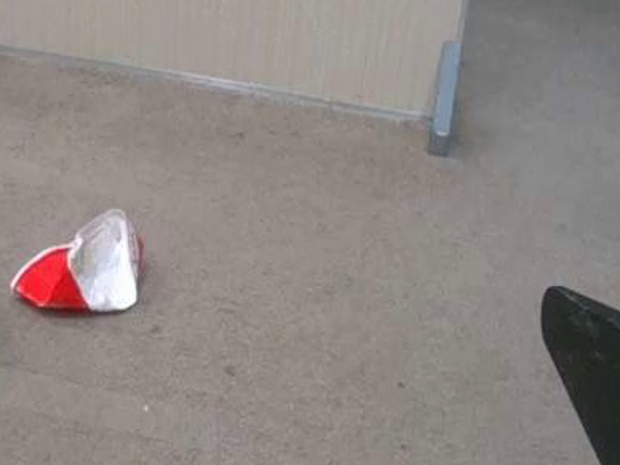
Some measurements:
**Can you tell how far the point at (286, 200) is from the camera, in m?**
It's 1.156 m away.

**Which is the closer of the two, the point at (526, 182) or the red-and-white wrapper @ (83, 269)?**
The red-and-white wrapper @ (83, 269), by the look of it.

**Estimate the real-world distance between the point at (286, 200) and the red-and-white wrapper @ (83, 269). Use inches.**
About 14.9 in apart.

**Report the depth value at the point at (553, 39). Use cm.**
I'd say 208.6 cm.

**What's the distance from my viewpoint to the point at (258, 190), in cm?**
116.9 cm.

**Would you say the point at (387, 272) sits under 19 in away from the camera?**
no

